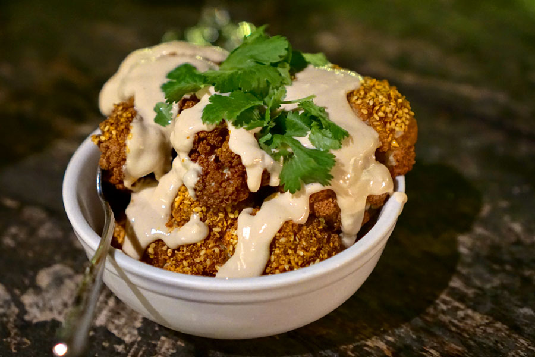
more remote of the surface at (x=491, y=273) and the cilantro sprig:
The surface at (x=491, y=273).
distance camera to the bowl rim:
30.9 cm.
real distance the surface at (x=326, y=167) to the white ceramic bowl located at (x=222, y=294):
7.0 cm.
